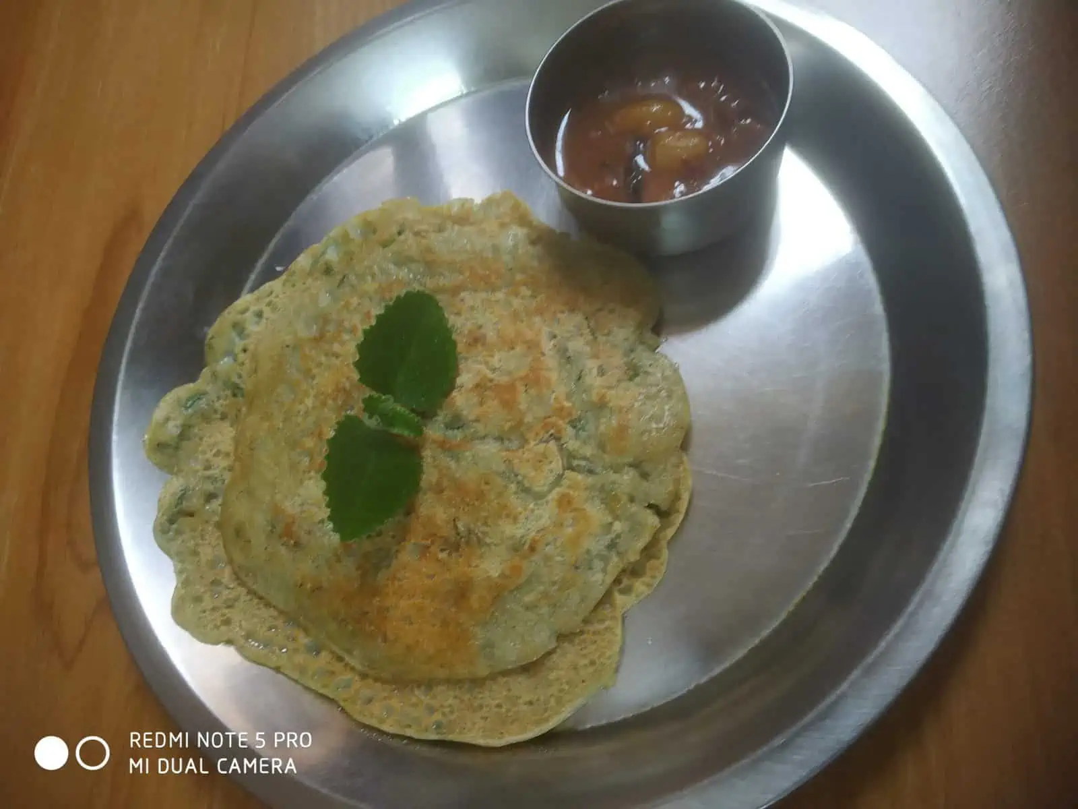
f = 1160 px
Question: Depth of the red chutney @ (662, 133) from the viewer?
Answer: 35.5 cm from the camera.

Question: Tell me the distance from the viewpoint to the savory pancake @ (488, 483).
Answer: About 33.9 cm.

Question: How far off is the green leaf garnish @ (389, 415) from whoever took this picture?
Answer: 33.6 cm or so.

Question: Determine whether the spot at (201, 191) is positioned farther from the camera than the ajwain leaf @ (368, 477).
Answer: Yes.

